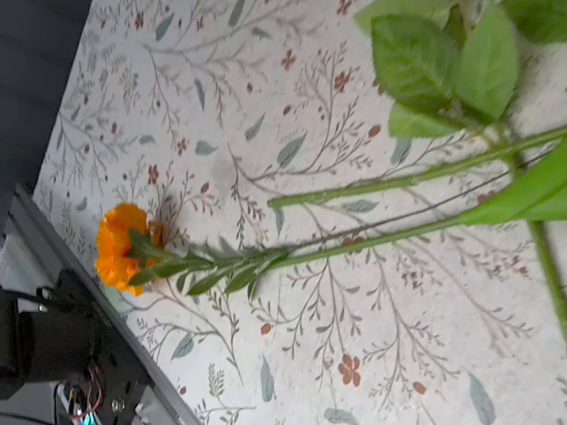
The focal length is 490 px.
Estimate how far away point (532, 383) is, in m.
0.237
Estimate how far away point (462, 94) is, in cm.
25.3
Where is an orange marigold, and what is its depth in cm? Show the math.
Pixel: (117, 265)
Opposite edges: (110, 285), (141, 209)
Size in pixels = sqrt((141 - 110)^2 + (285 - 209)^2) = 82 px
Actual size ≈ 6.4 cm
Distance = focal length * actual size / size in pixels = 490 * 6.4 / 82 = 38.2 cm
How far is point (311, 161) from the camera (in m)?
0.339
